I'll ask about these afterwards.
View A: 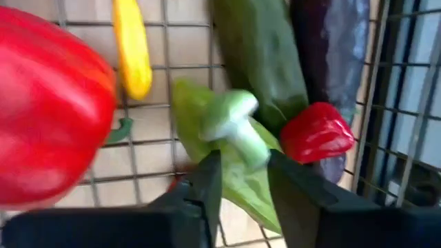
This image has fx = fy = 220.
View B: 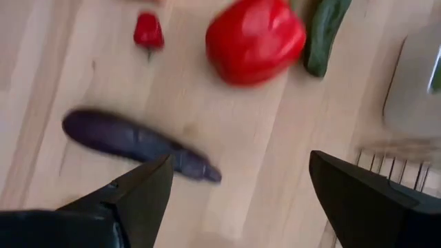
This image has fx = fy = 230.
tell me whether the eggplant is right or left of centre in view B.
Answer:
left
